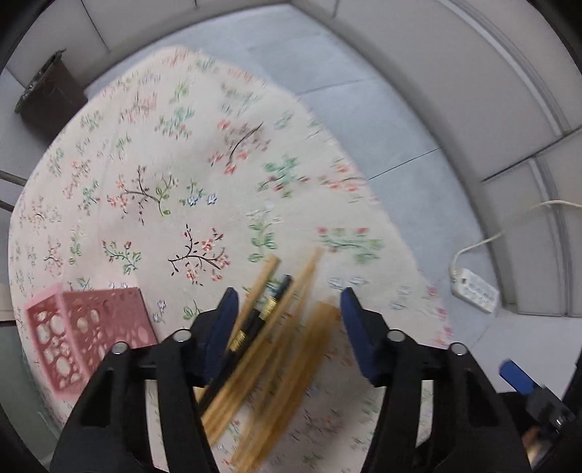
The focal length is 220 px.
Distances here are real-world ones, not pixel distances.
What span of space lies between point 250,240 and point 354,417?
0.673 ft

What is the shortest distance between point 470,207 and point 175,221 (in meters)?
0.726

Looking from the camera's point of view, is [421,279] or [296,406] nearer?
[296,406]

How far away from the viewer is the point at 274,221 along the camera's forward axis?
7.45 inches

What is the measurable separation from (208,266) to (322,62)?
0.714 metres

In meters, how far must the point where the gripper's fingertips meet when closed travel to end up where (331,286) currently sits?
0.064

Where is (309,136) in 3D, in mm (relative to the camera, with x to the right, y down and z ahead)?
(18, -100, 204)

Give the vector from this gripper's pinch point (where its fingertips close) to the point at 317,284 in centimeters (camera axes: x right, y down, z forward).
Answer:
(2.2, 0.4, 5.3)

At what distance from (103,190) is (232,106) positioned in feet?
0.545

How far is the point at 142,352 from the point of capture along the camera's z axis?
6.4 cm

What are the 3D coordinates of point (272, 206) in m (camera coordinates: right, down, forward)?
(-0.016, -0.027, 0.191)

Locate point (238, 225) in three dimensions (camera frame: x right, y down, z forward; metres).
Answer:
(-0.044, -0.010, 0.187)

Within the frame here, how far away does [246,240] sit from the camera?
0.609 ft

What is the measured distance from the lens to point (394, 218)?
1.589 ft

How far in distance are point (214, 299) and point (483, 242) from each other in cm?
70.8

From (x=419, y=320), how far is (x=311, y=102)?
22.13 inches

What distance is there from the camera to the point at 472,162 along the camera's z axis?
422 millimetres

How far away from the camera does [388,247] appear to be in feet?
0.611

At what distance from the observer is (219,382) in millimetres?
162

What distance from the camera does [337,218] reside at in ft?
0.624

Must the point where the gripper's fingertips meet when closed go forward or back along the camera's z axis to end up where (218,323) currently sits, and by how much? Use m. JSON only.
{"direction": "back", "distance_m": 0.046}

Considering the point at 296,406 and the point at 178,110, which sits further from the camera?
the point at 178,110

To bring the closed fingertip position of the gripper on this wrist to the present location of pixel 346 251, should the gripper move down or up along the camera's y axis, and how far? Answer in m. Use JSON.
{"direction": "up", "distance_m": 0.023}

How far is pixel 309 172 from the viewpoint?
0.197 m
